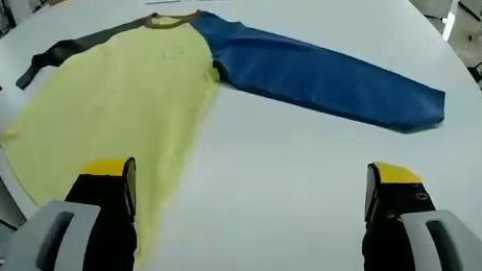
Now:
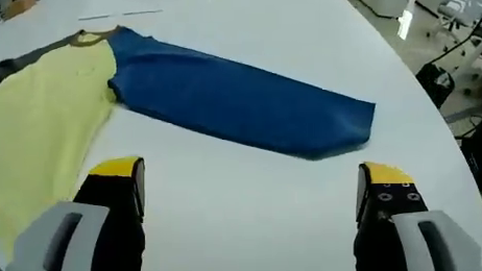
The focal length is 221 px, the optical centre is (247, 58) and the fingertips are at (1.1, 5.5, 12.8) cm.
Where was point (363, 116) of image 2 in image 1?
[437, 101]
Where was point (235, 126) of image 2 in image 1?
[342, 105]
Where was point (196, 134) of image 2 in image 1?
[309, 112]
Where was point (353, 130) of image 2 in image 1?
[431, 111]
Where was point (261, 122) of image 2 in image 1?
[362, 101]
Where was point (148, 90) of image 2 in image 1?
[254, 71]
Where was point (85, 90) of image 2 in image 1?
[178, 70]
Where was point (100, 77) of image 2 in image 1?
[195, 59]
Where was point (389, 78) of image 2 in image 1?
[450, 72]
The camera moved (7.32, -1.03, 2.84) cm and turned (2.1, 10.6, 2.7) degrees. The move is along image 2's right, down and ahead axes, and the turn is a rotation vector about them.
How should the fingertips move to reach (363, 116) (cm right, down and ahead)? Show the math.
Match in image 1: (437, 101)
Lens distortion: too large to triangulate
Estimated depth ≈ 19.7 cm
Right of the camera ≈ 11.8 cm
Down from the camera ≈ 5.8 cm
Offset = (right, down, depth) - fingertips = (11.8, 5.8, 19.7) - (1.1, 5.5, 12.8) = (10.7, 0.3, 6.9) cm
Between the fingers? no
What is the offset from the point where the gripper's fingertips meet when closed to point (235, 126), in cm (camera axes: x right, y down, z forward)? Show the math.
Match in image 1: (342, 105)
Lens distortion: too large to triangulate
Estimated depth ≈ 19.7 cm
Right of the camera ≈ -1.1 cm
Down from the camera ≈ 6.3 cm
Offset = (right, down, depth) - fingertips = (-1.1, 6.3, 19.7) - (1.1, 5.5, 12.8) = (-2.2, 0.8, 6.9) cm
Between the fingers? no
